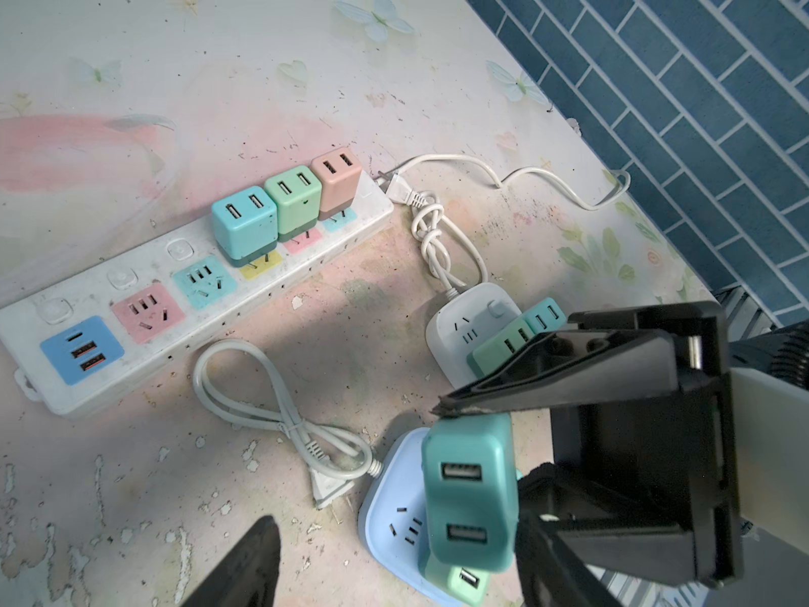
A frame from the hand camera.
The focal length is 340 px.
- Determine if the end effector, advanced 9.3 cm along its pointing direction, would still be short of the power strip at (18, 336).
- Yes.
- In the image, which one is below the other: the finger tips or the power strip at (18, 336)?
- The finger tips.
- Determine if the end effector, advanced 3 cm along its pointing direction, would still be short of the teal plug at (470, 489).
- No.
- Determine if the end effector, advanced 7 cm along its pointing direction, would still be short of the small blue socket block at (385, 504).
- Yes.
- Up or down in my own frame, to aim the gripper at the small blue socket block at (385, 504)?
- Down.
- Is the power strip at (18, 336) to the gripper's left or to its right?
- Left.
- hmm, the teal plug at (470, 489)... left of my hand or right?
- Right.
